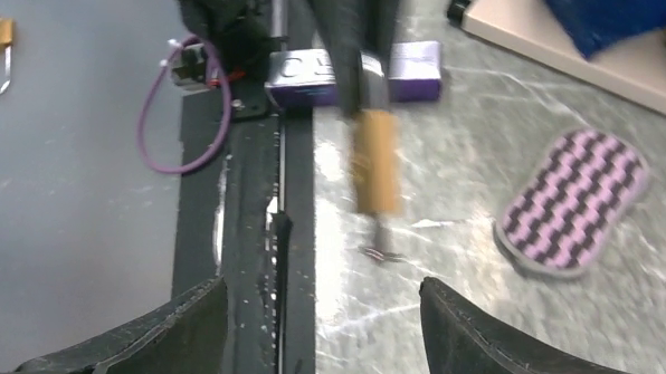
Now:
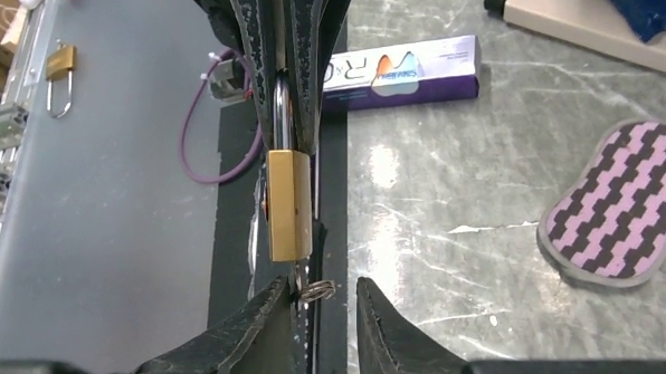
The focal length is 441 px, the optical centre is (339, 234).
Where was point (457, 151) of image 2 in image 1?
[420, 149]
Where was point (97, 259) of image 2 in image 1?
[44, 250]
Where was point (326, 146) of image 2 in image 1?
[292, 140]
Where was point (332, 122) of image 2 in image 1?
[298, 116]
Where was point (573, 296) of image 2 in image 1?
[524, 285]
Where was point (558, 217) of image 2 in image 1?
[512, 213]
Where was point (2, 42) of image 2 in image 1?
out of view
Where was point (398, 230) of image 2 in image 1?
[364, 223]
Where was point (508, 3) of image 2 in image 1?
[467, 14]
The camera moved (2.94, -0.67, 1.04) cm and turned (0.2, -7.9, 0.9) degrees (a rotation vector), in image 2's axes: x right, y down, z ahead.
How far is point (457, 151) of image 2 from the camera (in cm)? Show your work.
Same point in image 1: (420, 149)
Lens distortion: small
Corrected for the turn = (420, 149) rotated by (-0.2, 7.9, -0.9) degrees = (483, 146)
Parallax in x = 483 - 457 = 26 px
Pixels from centre = 483 - 339 = 144 px
Depth = (focal length × move right - pixels from centre × move ahead) / parallax = (441 × 2.94 - 144 × 1.04) / 26 = (1296.54 - 149.76) / 26 = 1146.78 / 26 = 44.1 cm
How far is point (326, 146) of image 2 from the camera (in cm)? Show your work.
Same point in image 1: (292, 140)
Lens distortion: small
Corrected for the turn = (292, 140) rotated by (-0.2, 7.9, -0.9) degrees = (352, 142)
Parallax in x = 352 - 326 = 26 px
Pixels from centre = 352 - 339 = 13 px
Depth = (focal length × move right - pixels from centre × move ahead) / parallax = (441 × 2.94 - 13 × 1.04) / 26 = (1296.54 - 13.52) / 26 = 1283.02 / 26 = 49.3 cm
